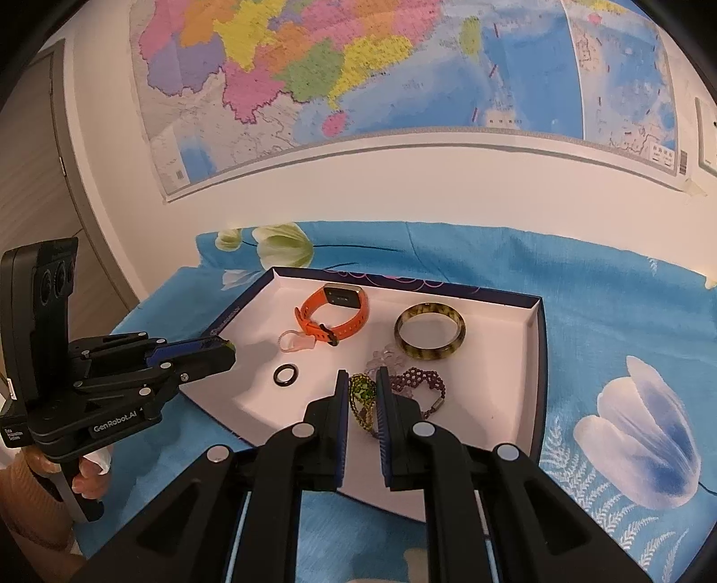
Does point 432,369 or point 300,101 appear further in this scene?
point 300,101

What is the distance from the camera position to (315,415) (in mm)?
90

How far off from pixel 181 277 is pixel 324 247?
31.1 centimetres

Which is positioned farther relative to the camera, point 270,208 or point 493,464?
point 270,208

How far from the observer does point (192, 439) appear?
18.9 centimetres

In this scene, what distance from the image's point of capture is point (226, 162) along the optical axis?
1.214 ft

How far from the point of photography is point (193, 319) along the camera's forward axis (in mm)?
329

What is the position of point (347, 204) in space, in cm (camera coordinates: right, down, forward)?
(-1.6, -13.9, 34.1)

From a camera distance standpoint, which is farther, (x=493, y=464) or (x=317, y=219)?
(x=317, y=219)

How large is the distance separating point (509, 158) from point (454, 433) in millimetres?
259

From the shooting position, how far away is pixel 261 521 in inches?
1.71

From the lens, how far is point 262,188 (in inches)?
14.96

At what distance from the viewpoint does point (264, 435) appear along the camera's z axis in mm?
186

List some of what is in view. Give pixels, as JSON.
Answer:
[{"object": "green beaded chain", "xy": [362, 399]}, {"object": "black ring", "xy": [286, 375]}, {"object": "pale pink ring", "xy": [294, 344]}]

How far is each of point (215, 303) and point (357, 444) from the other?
28.6cm

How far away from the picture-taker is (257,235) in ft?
1.38

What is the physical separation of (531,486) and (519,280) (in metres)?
0.27

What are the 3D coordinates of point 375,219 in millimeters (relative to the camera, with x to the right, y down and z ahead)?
(19, -116, 338)
